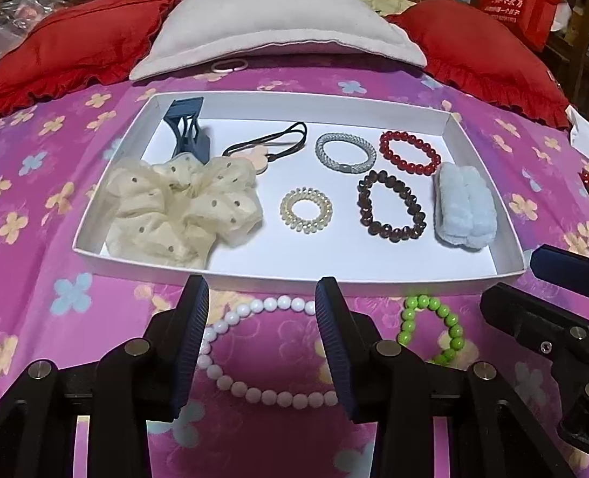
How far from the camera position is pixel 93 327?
195 millimetres

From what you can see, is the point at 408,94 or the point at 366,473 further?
the point at 408,94

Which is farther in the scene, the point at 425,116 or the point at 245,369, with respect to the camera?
the point at 425,116

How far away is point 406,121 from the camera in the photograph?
0.340 metres

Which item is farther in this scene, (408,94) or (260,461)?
(408,94)

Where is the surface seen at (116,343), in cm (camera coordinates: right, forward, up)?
(-11.6, 19.1, -7.3)

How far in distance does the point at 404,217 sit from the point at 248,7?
0.346 m

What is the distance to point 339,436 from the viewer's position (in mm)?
173

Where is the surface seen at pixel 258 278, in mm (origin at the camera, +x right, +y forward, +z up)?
(-22, 199, -24)

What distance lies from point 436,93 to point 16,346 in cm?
54.8

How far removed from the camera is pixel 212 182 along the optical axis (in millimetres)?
244

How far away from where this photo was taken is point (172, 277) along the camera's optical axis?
0.683ft

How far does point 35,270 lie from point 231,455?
0.676ft

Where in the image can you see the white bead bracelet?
(265, 354)

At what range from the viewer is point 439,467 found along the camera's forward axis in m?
0.160

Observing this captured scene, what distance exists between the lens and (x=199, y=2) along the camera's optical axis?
0.378m

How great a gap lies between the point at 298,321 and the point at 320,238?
0.231ft

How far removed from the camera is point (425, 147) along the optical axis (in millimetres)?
328
